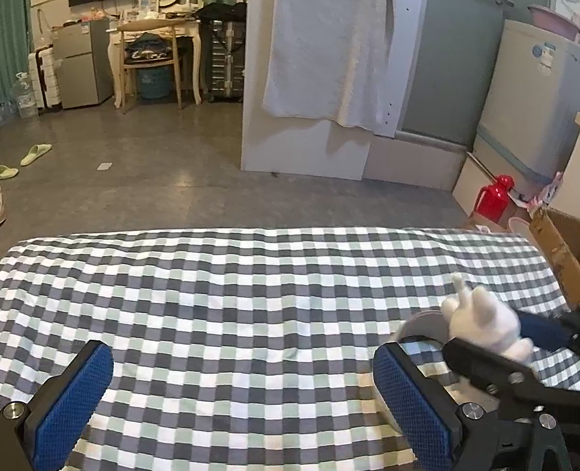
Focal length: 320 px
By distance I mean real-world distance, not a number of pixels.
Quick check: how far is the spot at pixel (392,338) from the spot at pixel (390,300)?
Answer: 1.3 in.
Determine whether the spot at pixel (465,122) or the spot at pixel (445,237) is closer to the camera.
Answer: The spot at pixel (445,237).
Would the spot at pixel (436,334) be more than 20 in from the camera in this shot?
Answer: Nope.
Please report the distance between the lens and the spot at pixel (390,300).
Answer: 9.1 in.
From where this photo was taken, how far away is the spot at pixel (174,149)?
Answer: 63.9 in.
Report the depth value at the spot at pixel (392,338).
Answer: 8.2 in.
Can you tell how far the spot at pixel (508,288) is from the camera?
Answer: 10.0 in.
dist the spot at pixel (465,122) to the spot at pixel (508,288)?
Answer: 59.5 in.
